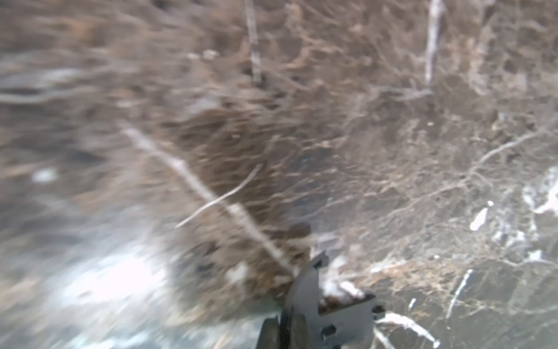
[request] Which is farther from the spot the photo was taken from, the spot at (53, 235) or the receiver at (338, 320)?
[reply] receiver at (338, 320)
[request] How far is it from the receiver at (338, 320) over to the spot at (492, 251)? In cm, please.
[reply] 8
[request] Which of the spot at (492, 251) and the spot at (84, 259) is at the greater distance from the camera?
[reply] spot at (492, 251)
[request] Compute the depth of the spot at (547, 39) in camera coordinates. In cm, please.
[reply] 10
